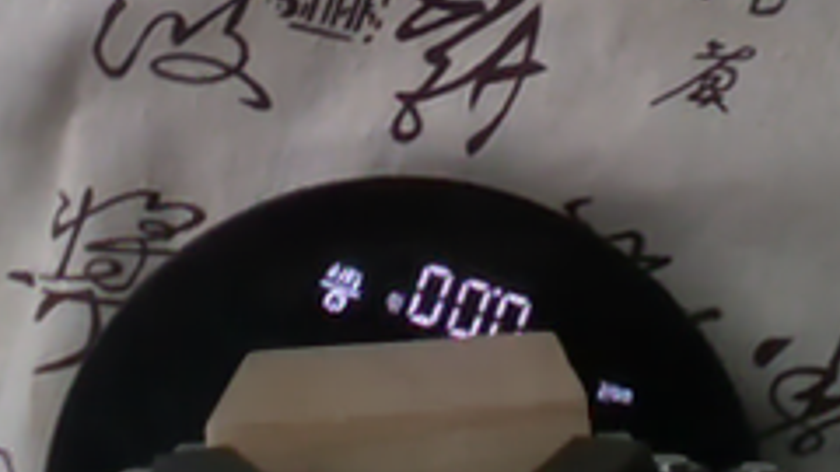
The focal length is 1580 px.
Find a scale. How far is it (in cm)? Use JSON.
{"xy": [218, 295], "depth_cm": 31.8}
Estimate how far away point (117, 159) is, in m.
0.337
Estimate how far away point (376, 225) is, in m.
0.316
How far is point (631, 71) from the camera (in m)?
0.331
